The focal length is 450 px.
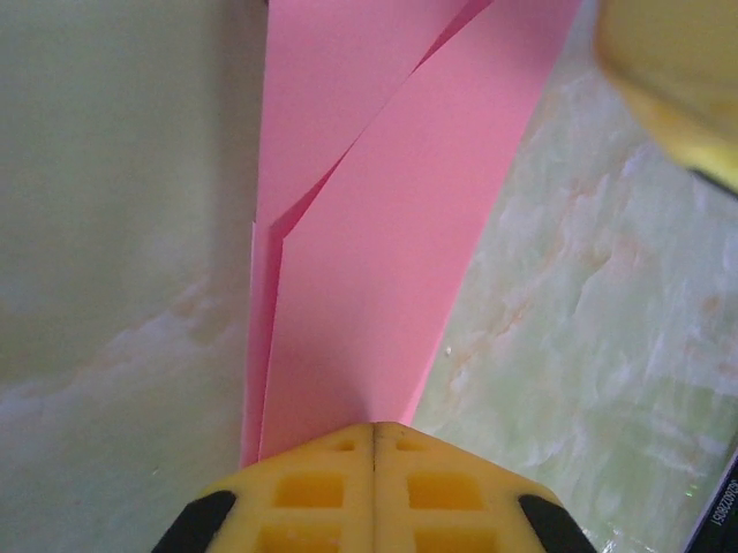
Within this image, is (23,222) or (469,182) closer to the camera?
(23,222)

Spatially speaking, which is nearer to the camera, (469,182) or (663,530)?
(469,182)

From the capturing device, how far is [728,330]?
0.26m

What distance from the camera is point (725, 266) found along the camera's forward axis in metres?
0.24

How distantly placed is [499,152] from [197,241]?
72 mm

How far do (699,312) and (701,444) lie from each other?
3.81 inches

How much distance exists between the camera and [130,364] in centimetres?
6.4

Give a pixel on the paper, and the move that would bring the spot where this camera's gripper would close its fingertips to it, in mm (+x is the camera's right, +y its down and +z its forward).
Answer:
(381, 220), offset (1, -40, -9)

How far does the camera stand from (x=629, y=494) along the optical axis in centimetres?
20.1

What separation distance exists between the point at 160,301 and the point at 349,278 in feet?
0.11

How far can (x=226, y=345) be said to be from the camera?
0.239 ft

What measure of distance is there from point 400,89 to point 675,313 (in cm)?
18.5

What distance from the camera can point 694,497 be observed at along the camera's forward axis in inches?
10.81

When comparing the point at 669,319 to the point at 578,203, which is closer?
the point at 578,203

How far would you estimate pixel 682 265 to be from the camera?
7.80 inches

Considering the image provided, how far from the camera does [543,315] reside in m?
0.13

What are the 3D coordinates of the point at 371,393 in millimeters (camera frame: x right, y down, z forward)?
(1, 24, 92)

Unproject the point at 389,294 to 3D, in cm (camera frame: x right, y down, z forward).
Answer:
(0.4, 0.4, 9.1)
